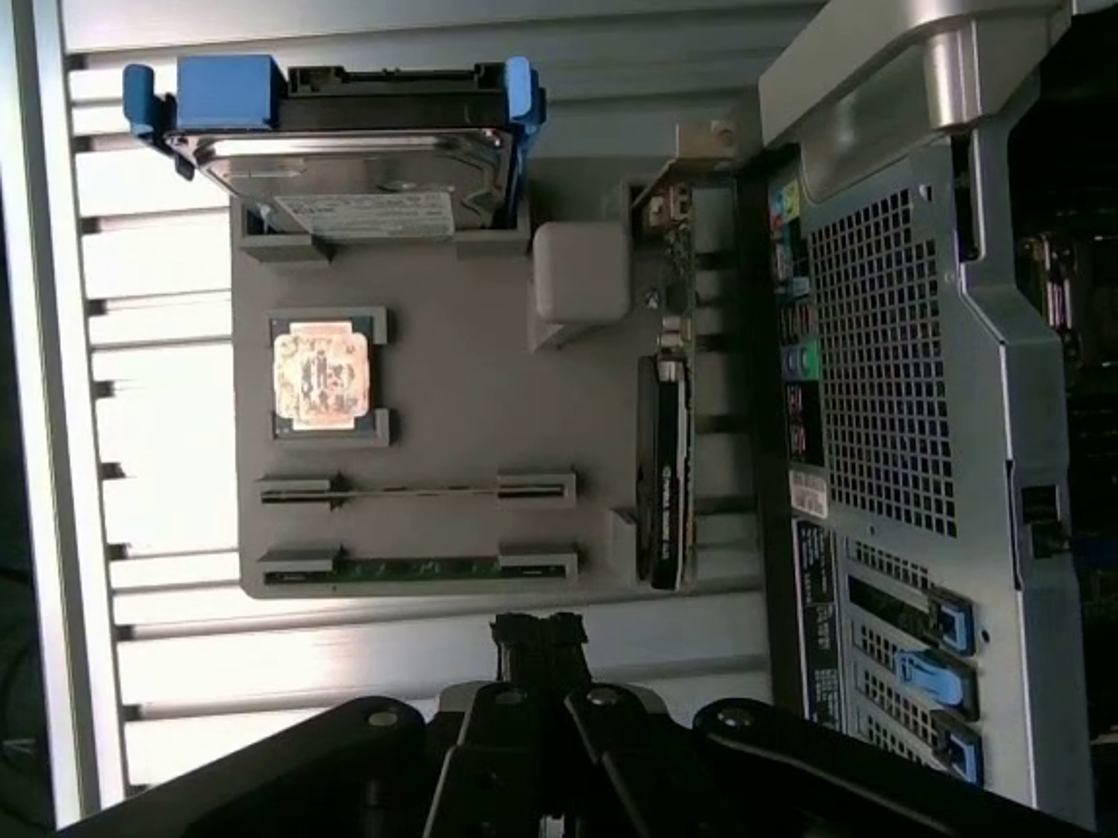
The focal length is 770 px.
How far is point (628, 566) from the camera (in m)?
0.339
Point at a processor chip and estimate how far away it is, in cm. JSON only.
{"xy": [321, 366], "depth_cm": 34.9}
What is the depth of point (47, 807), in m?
1.214
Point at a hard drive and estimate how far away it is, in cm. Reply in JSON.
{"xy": [343, 158], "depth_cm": 22.6}
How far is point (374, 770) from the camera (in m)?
0.094
